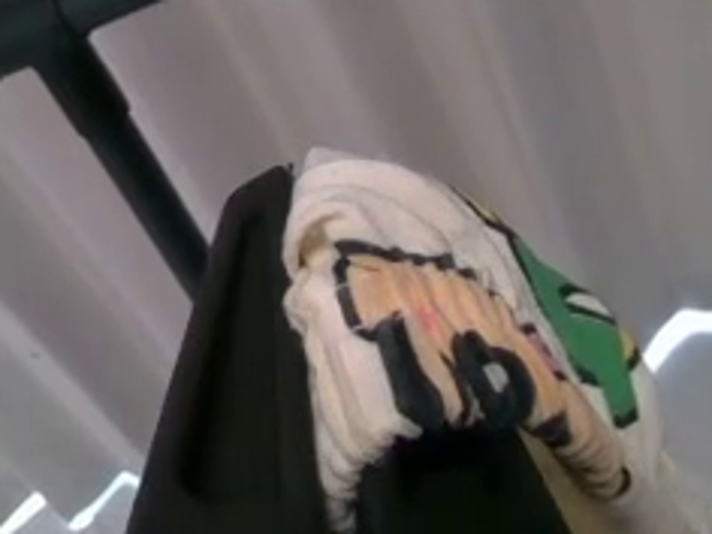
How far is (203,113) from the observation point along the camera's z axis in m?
1.113

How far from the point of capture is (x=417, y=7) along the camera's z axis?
1.061 m

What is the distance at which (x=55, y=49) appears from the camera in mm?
344

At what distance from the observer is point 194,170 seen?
1153 mm

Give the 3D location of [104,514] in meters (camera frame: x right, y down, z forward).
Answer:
(-0.404, 0.397, 1.549)

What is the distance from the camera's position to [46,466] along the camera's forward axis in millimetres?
1518

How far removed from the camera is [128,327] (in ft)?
4.301

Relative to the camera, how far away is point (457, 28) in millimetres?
1090

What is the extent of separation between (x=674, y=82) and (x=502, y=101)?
0.214 m

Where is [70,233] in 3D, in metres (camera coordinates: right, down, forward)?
(-0.354, -0.041, 1.183)

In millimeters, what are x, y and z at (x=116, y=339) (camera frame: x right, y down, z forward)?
(-331, 100, 1329)

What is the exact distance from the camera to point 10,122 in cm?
105.3

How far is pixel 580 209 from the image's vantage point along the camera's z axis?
1.340 metres

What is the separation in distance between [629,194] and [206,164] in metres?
0.566
